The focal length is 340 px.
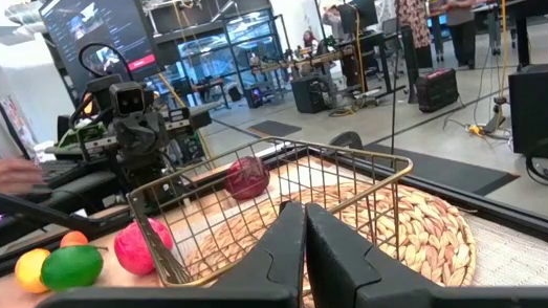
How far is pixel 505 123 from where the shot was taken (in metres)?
2.866

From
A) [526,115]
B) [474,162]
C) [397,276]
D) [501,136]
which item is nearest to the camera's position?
[397,276]

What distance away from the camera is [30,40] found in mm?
5347

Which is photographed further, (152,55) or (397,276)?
(152,55)

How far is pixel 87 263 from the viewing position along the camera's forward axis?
1.644 ft

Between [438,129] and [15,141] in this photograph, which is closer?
[438,129]

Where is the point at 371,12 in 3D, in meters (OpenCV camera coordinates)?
(1.294, -1.888, 4.507)

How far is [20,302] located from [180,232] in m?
0.264

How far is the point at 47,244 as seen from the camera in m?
0.686

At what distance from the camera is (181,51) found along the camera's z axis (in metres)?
5.476

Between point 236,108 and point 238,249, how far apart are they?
5.656 meters

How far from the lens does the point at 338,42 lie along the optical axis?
186.84 inches

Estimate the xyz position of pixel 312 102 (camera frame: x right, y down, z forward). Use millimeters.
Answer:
(590, -791, 5190)

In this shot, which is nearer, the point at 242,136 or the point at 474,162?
the point at 474,162

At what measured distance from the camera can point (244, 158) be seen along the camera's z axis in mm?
663

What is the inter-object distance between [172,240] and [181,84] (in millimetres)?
5370

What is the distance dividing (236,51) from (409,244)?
5.659 meters

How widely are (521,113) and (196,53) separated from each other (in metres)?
4.647

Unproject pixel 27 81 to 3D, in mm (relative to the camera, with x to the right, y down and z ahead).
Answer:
(-3951, -1170, 5388)

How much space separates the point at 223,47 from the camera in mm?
5618

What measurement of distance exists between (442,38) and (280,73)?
2.556m

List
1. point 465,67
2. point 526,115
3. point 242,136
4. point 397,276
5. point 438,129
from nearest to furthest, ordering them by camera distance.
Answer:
1. point 397,276
2. point 526,115
3. point 438,129
4. point 242,136
5. point 465,67

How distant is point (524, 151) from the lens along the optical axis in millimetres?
2211
